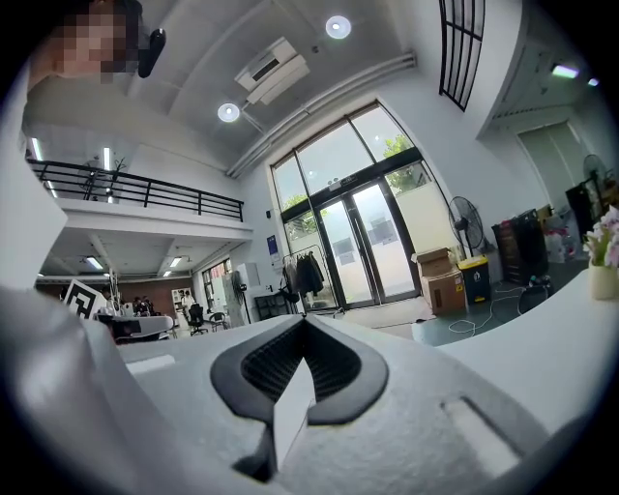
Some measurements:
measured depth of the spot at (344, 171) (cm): 305.0
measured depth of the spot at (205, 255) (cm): 495.2
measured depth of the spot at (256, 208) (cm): 402.6
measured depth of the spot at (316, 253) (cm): 313.3
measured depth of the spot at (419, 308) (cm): 176.7
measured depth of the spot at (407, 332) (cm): 136.5
